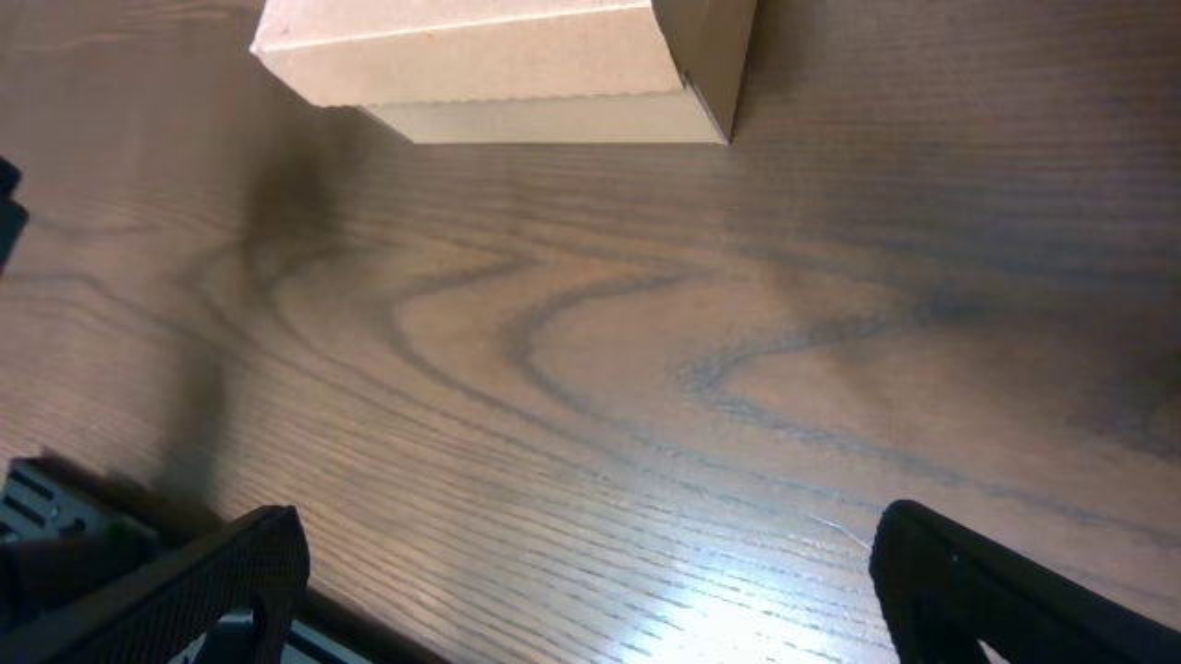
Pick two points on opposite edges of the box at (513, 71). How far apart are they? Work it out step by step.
Physical size: about 21.4 cm
Edges: (272, 71), (740, 71)
Size in the image = 740 - 272 = 468 px
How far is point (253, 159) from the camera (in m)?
0.434
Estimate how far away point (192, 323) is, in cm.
43.4
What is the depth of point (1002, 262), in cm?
21.3
